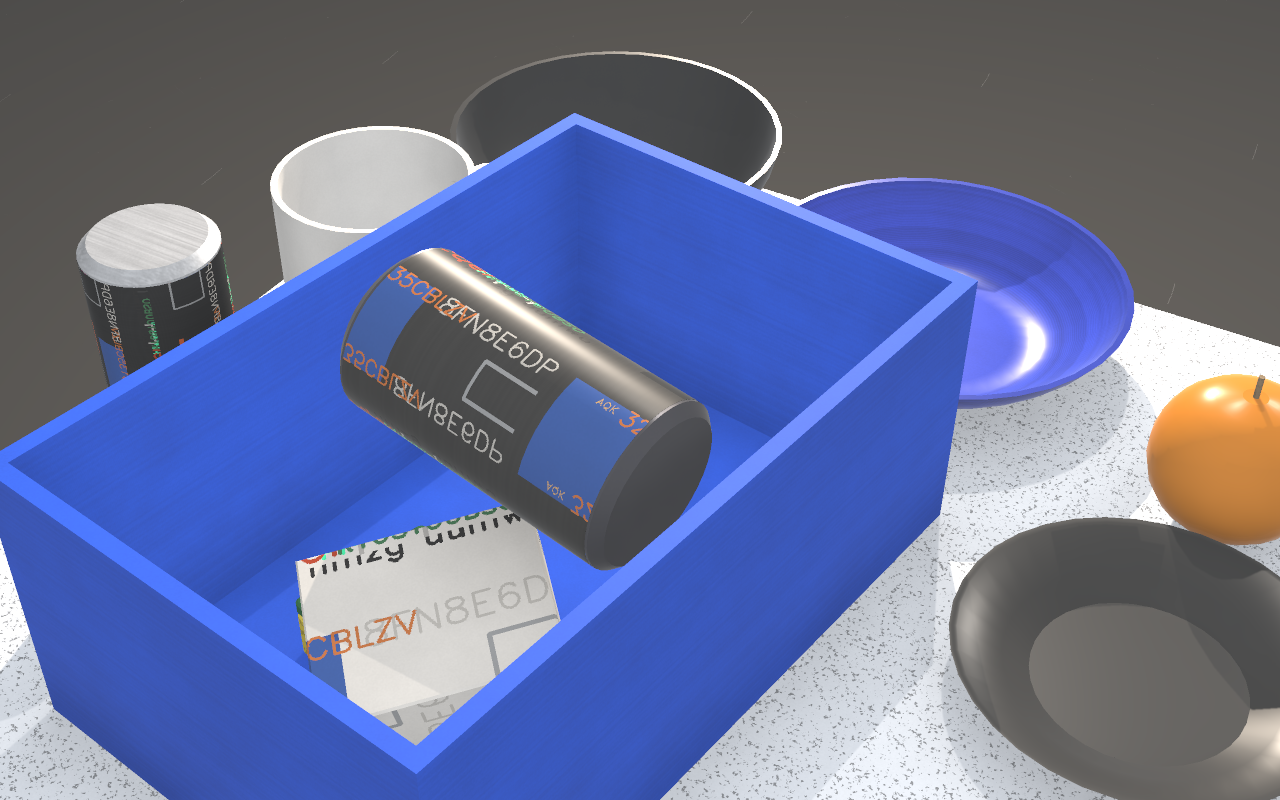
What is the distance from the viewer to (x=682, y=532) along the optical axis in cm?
53.0

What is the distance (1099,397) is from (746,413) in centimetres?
16.6

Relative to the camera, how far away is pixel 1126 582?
2.206 ft

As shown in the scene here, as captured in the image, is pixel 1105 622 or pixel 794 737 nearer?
pixel 794 737

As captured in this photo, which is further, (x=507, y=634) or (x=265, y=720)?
(x=507, y=634)

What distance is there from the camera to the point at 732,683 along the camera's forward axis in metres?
0.608

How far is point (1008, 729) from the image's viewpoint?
59.9 cm

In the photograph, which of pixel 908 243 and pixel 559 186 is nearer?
pixel 559 186

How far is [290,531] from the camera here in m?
0.686

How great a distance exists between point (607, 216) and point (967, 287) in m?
0.179

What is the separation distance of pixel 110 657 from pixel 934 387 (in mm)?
314

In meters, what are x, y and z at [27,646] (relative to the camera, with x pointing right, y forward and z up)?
(-0.236, 0.652, -0.095)

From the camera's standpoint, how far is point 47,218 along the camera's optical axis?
2.171m

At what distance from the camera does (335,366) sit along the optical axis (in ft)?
2.185

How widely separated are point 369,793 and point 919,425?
27.1 cm

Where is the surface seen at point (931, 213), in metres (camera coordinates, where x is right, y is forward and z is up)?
(0.147, 0.856, 0.094)

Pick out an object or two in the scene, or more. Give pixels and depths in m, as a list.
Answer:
- can (525,406): 0.556 m

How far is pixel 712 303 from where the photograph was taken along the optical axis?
28.71 inches
